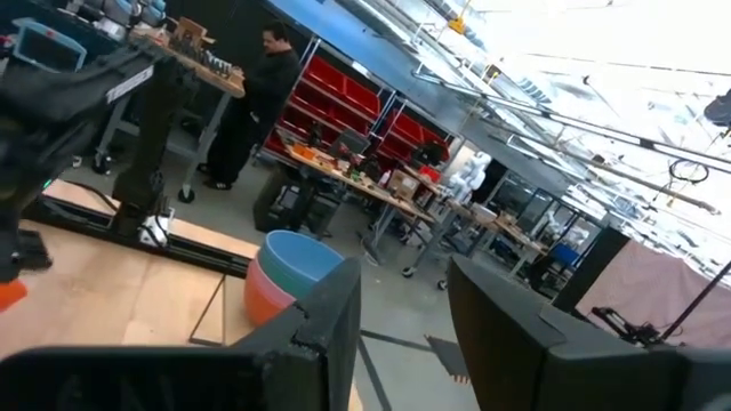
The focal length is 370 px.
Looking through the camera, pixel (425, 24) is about 4.8 m away.
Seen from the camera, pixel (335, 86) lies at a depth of 4.5 m.
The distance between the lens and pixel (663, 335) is 2.5 m.
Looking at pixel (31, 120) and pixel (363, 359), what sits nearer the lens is pixel (31, 120).
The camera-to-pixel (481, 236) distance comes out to 4.3 m.
